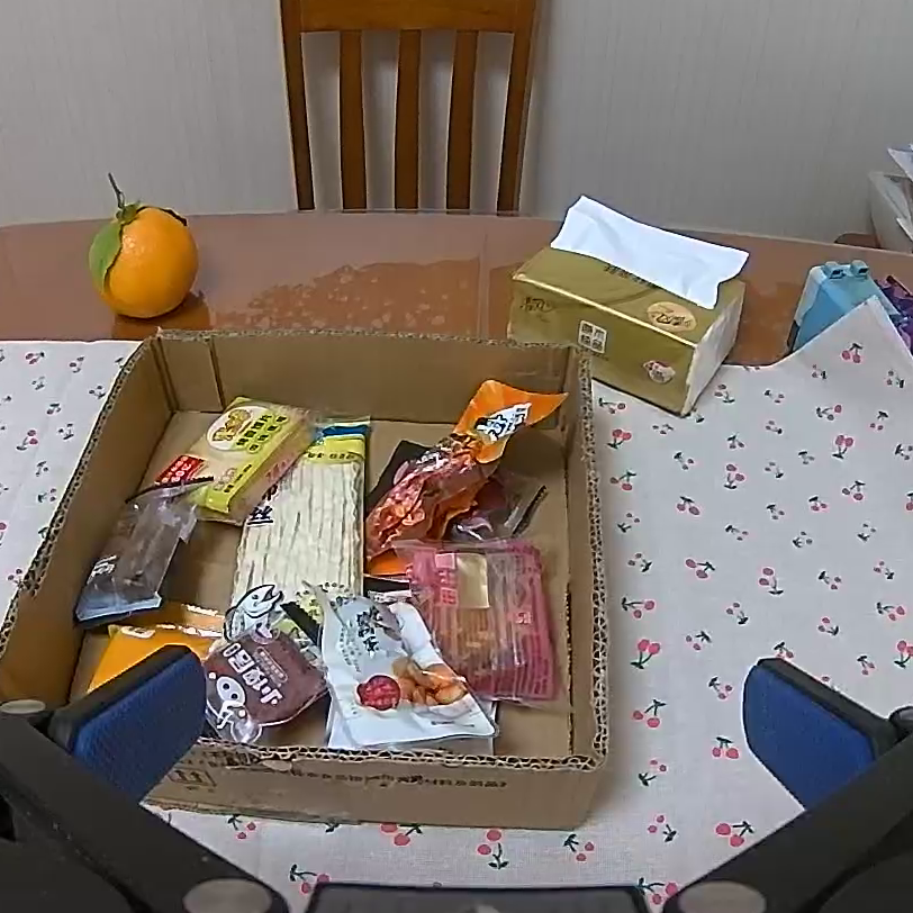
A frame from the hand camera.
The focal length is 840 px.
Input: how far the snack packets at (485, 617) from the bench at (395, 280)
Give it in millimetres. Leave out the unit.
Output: 336
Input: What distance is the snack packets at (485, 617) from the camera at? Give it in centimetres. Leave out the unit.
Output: 37.2
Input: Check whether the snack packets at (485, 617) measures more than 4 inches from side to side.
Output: No
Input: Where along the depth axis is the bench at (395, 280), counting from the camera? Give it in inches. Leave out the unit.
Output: 24.7
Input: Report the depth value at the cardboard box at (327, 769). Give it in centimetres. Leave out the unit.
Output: 29.3
